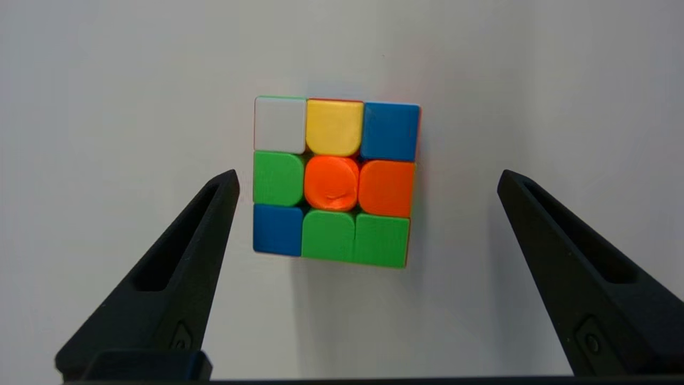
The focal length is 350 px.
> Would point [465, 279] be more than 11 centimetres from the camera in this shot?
Yes.
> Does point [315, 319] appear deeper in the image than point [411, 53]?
Yes.
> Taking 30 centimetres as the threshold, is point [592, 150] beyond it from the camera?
No.
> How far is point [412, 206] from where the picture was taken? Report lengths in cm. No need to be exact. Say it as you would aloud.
Seventeen centimetres.
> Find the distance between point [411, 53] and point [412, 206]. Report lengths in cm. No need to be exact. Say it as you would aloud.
Seven centimetres.
